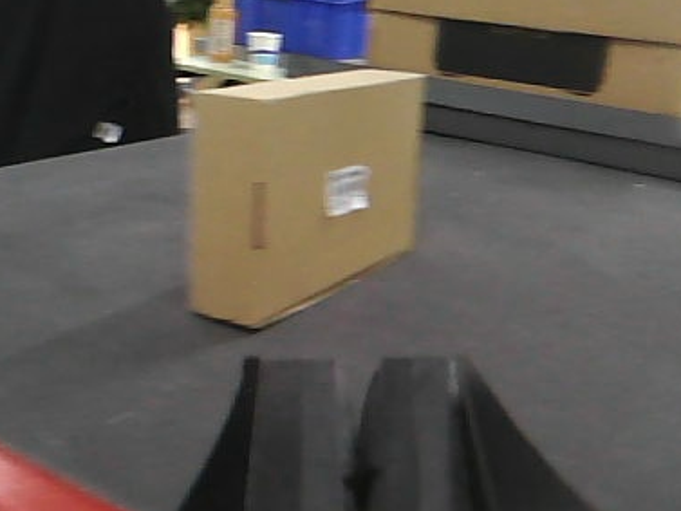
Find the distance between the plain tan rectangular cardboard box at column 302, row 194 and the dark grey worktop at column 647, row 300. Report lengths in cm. 28.9 cm
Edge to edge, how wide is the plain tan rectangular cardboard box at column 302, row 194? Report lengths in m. 0.153 m
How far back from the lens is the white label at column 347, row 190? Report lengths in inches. 24.0 in
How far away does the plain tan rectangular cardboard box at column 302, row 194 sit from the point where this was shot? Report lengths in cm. 56.4 cm
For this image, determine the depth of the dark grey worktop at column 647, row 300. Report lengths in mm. 677 mm
